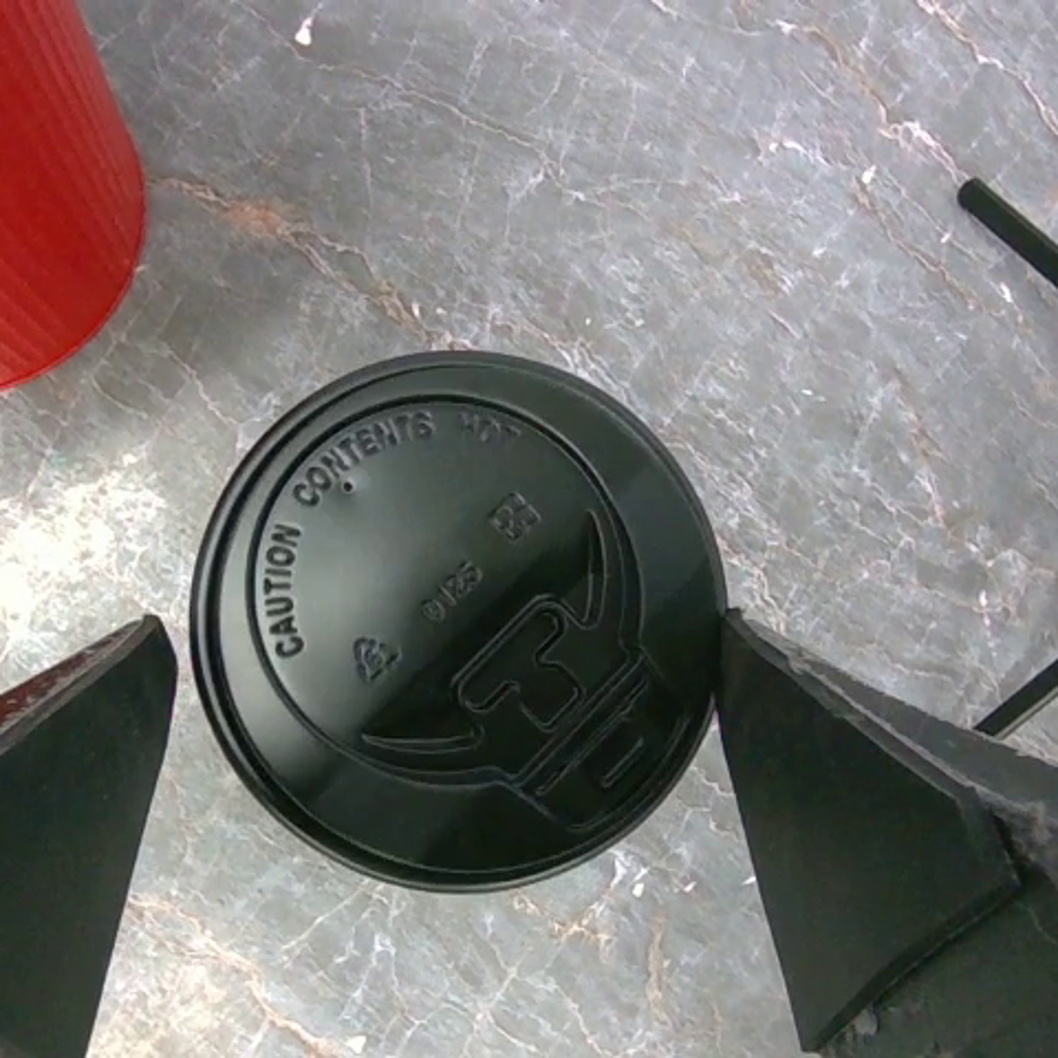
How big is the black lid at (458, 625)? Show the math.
Physical span ≈ 8.2 cm
Edges: (458, 353), (458, 889)
Apparent span = 889 − 353 = 536 px
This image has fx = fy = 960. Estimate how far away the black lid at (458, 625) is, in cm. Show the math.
Distance from the camera = focal length × physical span ÷ apparent span = 960 × 8.2 ÷ 536 = 14.7 cm
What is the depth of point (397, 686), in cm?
14.2
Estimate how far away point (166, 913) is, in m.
0.255
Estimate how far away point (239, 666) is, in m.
0.141
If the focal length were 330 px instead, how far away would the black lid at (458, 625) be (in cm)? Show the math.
Distance from the camera = focal length × physical span ÷ apparent span = 330 × 8.2 ÷ 536 = 5.0 cm
